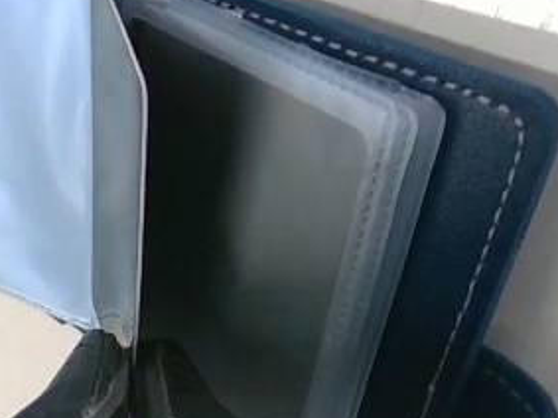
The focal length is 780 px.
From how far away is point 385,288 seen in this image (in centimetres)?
12.4

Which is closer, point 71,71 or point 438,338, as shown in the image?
point 438,338

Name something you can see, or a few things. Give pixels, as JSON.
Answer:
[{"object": "open clear sleeves", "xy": [6, 117]}]

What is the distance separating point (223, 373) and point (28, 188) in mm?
63

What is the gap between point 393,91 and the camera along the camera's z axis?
111mm

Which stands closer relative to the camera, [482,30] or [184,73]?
[482,30]

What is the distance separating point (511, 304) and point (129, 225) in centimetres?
6.8

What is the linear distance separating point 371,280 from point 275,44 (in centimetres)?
3.9

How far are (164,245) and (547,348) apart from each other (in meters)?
0.069

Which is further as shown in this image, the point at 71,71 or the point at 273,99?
the point at 71,71

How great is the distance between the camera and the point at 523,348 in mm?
124

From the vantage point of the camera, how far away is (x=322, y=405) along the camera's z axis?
5.48 inches

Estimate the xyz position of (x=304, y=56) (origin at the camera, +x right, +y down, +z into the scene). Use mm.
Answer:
(3, -23, 118)

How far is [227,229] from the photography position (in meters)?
0.137

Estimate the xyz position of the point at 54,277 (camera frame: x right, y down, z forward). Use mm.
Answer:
(-54, 16, 182)

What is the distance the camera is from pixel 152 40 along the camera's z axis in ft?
0.439

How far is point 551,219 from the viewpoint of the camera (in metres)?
0.115

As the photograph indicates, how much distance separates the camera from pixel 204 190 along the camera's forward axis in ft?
0.453
